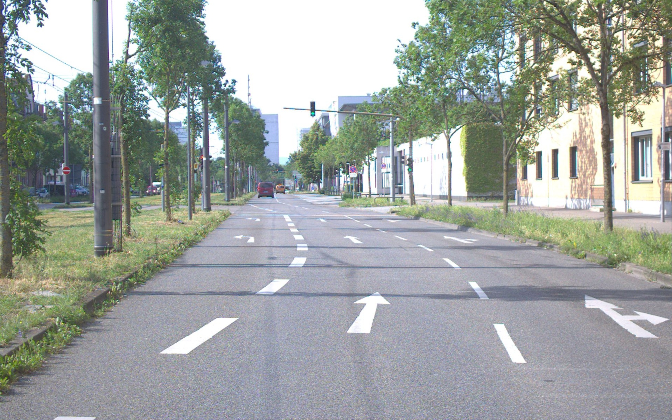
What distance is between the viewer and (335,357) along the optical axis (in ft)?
35.8

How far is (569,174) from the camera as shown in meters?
62.9

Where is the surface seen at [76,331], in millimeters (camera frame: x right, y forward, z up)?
(-2551, 11894, -1236)

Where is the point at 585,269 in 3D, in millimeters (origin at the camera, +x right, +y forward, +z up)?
(4873, 23224, -1222)

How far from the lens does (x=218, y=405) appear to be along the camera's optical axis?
853cm

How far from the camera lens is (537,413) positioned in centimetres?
839

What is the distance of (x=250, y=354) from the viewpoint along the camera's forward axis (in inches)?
436

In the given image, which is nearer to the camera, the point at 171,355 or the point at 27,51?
the point at 171,355

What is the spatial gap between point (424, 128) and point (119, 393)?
62.1m

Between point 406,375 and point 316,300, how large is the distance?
21.2 feet

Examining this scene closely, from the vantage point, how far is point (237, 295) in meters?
17.1

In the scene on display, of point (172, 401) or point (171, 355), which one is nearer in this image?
point (172, 401)

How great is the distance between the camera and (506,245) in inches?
1260

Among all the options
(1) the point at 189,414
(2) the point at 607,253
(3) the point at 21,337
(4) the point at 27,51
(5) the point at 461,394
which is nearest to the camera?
(1) the point at 189,414

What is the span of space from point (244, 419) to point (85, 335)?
4.47 metres

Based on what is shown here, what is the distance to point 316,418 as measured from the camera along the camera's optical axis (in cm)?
804

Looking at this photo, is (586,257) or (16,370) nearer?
(16,370)

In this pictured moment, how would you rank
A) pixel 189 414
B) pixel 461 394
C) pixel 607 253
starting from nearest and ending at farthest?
1. pixel 189 414
2. pixel 461 394
3. pixel 607 253

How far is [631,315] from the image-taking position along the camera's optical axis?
14977 millimetres

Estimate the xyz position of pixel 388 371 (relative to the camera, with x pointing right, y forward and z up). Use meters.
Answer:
(0.47, 10.20, -1.40)

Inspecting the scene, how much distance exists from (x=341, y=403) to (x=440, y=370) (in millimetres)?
1953

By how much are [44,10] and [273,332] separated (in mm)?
6423

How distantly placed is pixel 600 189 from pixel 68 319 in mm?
45915
